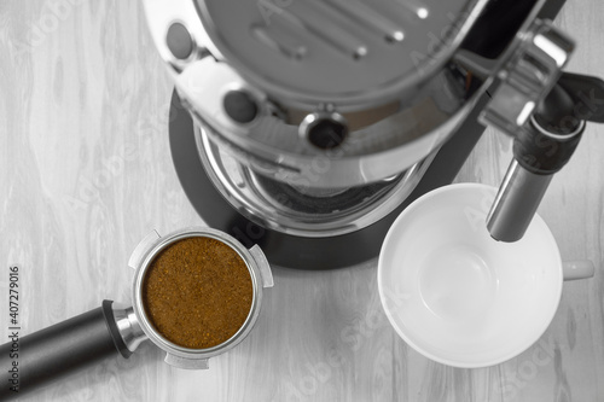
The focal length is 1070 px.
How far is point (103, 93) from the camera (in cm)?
54.6
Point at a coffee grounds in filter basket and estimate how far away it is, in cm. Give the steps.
Pixel: (197, 292)
Endpoints: (176, 344), (219, 242)
Apparent span = sqrt((219 - 176)^2 + (344 - 242)^2) = 111 px
Physical span: about 5.2 cm
Depth = focal length * physical span / apparent span = 1070 * 5.2 / 111 = 50.1 cm
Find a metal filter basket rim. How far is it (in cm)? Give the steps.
Pixel: (156, 332)
Endpoints: (178, 356), (213, 229)
Apparent span = sqrt((213 - 178)^2 + (356 - 229)^2) = 132 px
Physical span: about 6.1 cm
Depth = focal length * physical span / apparent span = 1070 * 6.1 / 132 = 49.4 cm
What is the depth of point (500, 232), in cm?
44.1
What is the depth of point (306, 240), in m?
0.516
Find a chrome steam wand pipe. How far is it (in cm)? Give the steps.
Pixel: (516, 203)
Endpoints: (498, 239), (530, 172)
Apparent span = sqrt((530 - 498)^2 + (239 - 172)^2) = 74 px
Physical span: about 3.0 cm
Depth = focal length * physical span / apparent span = 1070 * 3.0 / 74 = 43.4 cm
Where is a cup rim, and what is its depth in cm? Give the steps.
Pixel: (445, 359)
Endpoints: (391, 226), (541, 335)
Apparent span = sqrt((541 - 391)^2 + (335 - 226)^2) = 185 px
Physical span: about 8.8 cm
Depth = focal length * physical span / apparent span = 1070 * 8.8 / 185 = 50.9 cm
